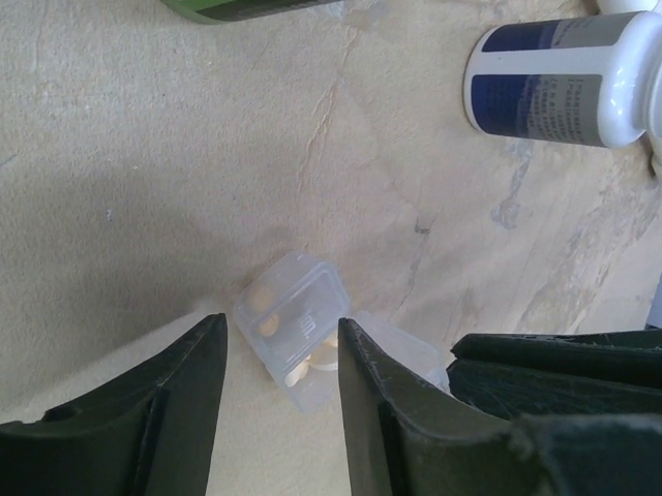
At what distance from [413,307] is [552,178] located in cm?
13.9

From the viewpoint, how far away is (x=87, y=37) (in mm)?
113

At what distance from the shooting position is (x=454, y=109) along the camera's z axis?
0.708 ft

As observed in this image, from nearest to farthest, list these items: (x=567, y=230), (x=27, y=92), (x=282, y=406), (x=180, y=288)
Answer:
(x=27, y=92) → (x=180, y=288) → (x=282, y=406) → (x=567, y=230)

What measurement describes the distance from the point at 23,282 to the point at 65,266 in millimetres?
12

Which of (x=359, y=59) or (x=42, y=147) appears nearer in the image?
(x=42, y=147)

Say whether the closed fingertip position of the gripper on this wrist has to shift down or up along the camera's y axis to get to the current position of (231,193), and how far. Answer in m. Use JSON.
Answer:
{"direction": "up", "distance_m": 0.044}

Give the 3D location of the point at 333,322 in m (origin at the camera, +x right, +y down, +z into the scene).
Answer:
(0.001, 0.029, 0.172)

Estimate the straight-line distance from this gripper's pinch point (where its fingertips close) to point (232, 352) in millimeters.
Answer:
38

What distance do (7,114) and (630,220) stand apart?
1.547ft

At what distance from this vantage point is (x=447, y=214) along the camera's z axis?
0.237 metres

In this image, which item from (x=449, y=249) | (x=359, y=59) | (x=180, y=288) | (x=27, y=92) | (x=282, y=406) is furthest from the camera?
(x=449, y=249)

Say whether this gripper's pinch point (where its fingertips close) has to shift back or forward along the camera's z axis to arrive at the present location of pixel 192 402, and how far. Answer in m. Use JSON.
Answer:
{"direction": "back", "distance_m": 0.050}

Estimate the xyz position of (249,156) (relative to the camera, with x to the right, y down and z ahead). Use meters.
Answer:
(-0.028, -0.032, 0.154)

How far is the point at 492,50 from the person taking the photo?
203mm

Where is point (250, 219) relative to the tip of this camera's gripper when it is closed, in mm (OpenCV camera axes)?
(-13, -35, 14)

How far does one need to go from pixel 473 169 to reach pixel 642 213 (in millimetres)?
292

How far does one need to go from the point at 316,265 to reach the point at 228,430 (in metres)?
0.083

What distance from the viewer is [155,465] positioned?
7.2 cm

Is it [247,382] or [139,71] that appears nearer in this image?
[139,71]

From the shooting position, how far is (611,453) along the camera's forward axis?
33 mm

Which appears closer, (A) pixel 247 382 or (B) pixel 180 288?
(B) pixel 180 288

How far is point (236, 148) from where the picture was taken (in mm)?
149

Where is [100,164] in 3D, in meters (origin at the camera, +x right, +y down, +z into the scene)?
(-0.066, -0.024, 0.124)

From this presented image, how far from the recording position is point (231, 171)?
5.93 inches

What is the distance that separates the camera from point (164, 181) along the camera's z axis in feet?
0.450

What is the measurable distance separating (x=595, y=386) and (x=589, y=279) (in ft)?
0.930
